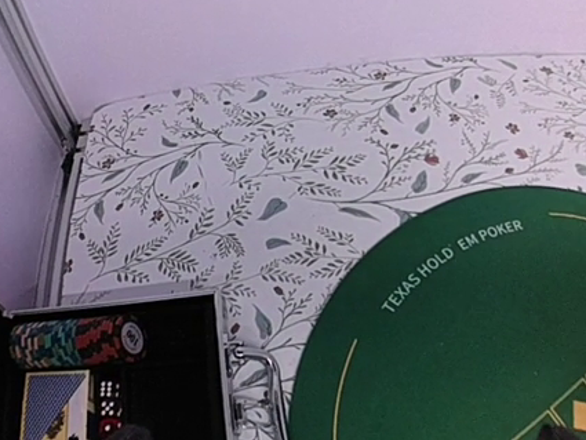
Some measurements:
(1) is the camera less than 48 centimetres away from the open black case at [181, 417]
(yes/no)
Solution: yes
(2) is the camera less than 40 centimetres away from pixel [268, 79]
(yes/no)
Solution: no
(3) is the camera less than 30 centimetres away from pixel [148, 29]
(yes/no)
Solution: no
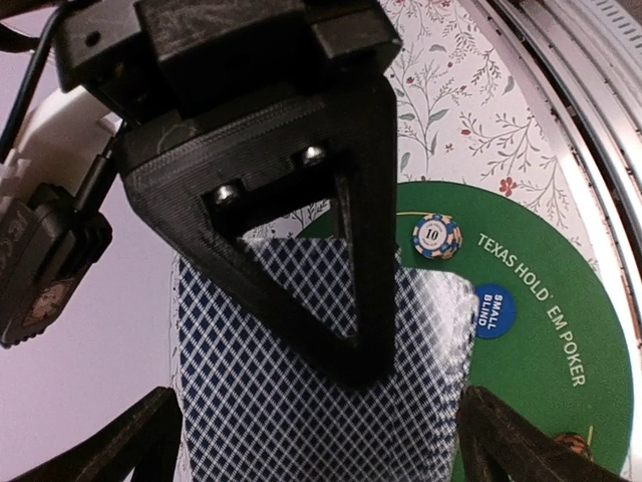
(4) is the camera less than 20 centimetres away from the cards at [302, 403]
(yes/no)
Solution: yes
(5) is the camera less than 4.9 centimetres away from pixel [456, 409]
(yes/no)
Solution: no
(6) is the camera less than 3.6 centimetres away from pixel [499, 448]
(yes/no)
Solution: no
